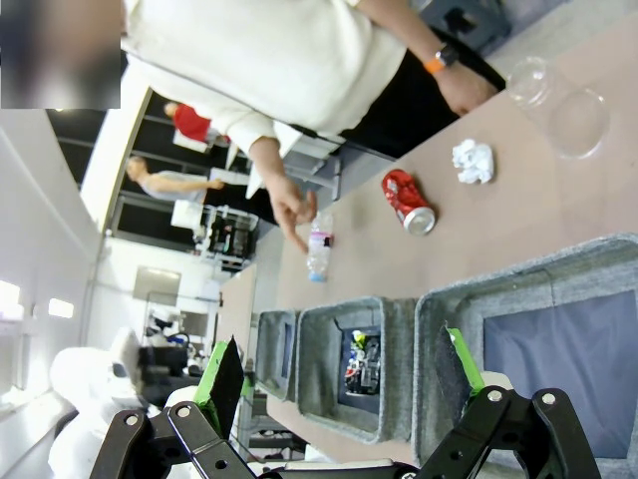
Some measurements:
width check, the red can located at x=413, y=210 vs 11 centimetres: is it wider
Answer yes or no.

no

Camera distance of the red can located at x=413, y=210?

~53.4 centimetres

